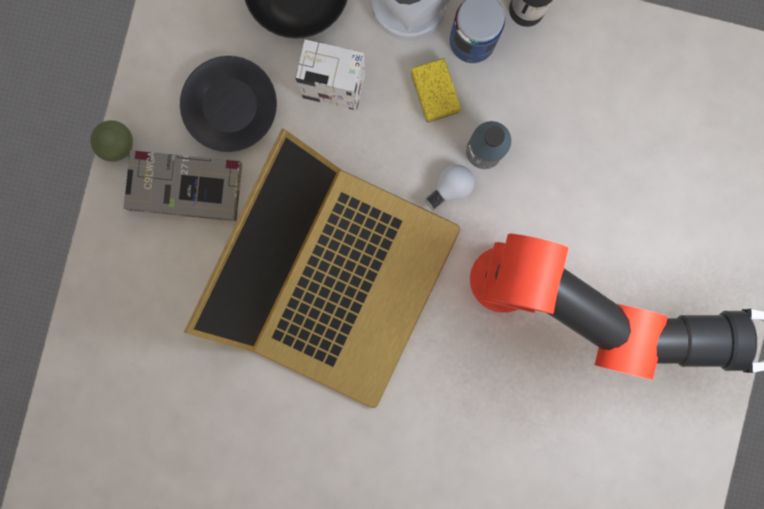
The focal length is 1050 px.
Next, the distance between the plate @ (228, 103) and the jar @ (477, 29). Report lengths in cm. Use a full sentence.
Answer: A string stretched from the plate @ (228, 103) to the jar @ (477, 29) would measure 43 centimetres.
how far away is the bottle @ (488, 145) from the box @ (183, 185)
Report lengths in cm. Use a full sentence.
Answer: The segment joining the box @ (183, 185) and the bottle @ (488, 145) has a length of 49 centimetres.
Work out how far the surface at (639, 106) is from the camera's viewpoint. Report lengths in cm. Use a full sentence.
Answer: From where the picture was taken, the surface at (639, 106) is about 174 centimetres away.
